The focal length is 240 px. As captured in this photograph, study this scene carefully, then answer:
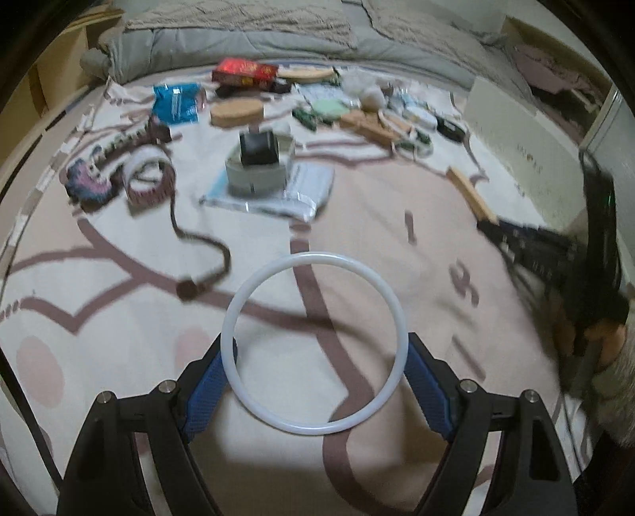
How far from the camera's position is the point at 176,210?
0.161m

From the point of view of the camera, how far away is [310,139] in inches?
8.89

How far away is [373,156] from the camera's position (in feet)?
0.726

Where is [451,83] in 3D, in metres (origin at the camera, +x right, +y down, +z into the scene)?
(0.506, -0.703, 0.593)

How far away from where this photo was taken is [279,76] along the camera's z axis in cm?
29.5

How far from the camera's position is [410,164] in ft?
0.735

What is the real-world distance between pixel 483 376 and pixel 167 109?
411 millimetres

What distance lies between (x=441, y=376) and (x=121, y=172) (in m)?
0.247

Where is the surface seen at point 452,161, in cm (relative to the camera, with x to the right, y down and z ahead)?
(17.3, -13.8, 24.8)

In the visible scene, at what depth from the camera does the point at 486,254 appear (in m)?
0.173

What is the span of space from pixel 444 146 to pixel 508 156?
5.81 inches

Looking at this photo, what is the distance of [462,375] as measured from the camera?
120 millimetres

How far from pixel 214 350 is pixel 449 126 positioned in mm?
410

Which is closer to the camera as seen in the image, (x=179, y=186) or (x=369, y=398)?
(x=369, y=398)

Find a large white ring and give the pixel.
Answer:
(254, 403)

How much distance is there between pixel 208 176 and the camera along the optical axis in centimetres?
18.5

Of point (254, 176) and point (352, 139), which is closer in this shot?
point (254, 176)

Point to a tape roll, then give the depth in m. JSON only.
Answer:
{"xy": [148, 179], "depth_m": 0.176}

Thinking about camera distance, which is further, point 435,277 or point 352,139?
point 352,139

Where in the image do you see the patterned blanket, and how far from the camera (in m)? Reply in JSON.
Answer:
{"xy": [119, 357], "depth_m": 0.099}
